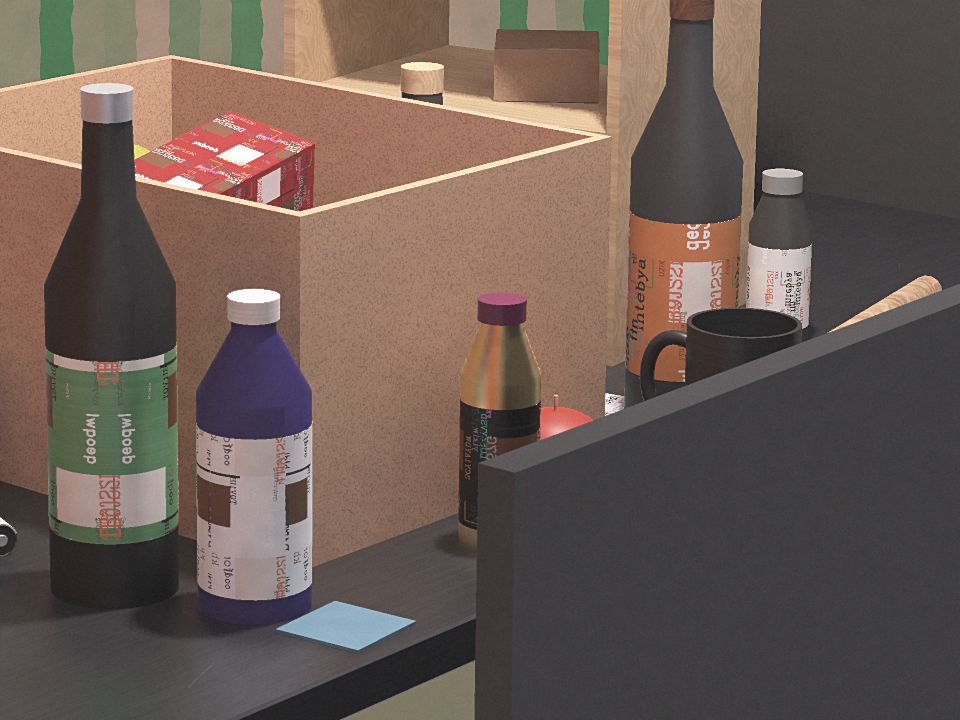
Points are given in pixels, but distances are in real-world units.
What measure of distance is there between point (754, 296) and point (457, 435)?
1.491 feet

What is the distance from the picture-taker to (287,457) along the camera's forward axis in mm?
1946

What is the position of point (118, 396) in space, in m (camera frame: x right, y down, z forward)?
(-0.207, 0.021, 1.953)

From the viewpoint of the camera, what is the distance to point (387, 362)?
2.08 m

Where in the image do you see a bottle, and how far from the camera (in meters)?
[495,398], 2.061 meters

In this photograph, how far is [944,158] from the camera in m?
2.94

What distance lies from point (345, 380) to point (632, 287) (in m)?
0.33

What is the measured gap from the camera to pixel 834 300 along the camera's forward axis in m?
2.68

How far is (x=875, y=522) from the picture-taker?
66.74 inches

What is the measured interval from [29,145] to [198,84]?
0.14 metres

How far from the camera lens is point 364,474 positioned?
2085mm

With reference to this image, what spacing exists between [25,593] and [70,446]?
4.08 inches

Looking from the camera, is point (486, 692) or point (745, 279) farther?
point (745, 279)

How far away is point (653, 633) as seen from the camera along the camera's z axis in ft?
5.10

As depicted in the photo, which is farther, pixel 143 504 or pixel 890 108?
pixel 890 108

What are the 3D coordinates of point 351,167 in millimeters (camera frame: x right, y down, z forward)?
(-89, -133, 2359)

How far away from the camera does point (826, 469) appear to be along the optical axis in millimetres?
1648

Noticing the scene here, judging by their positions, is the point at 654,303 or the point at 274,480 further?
the point at 654,303
